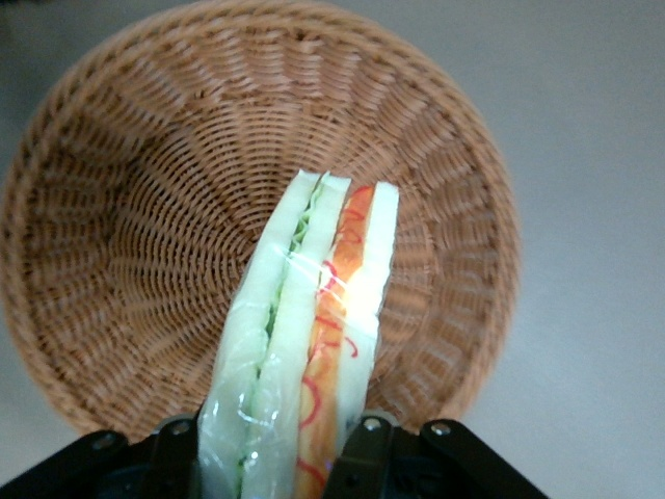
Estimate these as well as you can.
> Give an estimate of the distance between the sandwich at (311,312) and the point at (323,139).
6 in
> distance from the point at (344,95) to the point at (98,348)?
9 in
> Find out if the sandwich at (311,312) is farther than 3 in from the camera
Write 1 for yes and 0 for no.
1
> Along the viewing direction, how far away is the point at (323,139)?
10 in
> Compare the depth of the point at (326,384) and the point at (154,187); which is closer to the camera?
The point at (326,384)
